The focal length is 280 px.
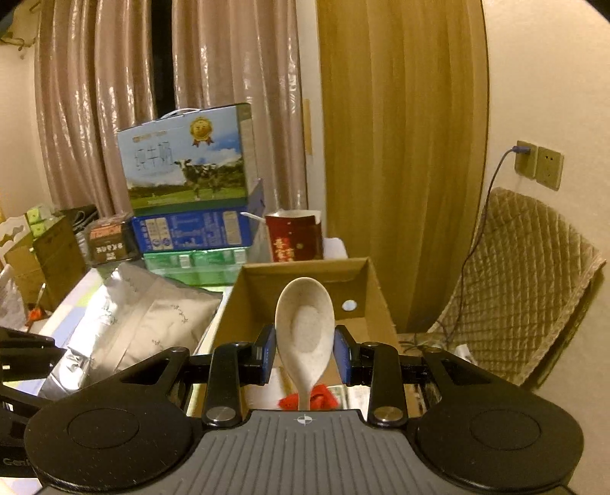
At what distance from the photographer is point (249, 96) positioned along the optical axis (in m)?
1.278

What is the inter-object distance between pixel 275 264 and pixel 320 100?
449mm

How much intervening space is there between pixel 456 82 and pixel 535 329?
65.7 centimetres

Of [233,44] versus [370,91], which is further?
[233,44]

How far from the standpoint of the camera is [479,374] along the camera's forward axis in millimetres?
65

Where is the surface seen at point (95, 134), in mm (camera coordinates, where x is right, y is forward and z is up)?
(-1237, 1229, 763)

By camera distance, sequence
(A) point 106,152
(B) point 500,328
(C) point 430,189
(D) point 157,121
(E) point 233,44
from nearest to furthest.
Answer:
1. (D) point 157,121
2. (B) point 500,328
3. (C) point 430,189
4. (E) point 233,44
5. (A) point 106,152

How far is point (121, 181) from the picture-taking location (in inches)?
55.34

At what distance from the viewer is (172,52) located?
108.3 centimetres

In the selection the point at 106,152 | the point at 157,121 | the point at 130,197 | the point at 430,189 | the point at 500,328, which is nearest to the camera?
the point at 157,121

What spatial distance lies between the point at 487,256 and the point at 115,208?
189.1 cm

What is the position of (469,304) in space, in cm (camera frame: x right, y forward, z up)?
(49.0, 73.9, -12.2)

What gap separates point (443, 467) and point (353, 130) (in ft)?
2.385

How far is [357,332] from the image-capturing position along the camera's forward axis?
18.99 inches

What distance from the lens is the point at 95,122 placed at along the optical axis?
1206 mm

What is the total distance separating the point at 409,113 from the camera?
630 mm

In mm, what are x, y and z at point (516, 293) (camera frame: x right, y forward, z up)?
(510, 542, -73)

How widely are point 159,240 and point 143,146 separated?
21.1cm

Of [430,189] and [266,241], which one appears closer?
[266,241]

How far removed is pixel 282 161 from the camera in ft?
4.818

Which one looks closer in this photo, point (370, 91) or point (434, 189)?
point (370, 91)

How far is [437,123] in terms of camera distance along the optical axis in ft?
2.116

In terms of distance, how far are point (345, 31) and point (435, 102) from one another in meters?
0.301
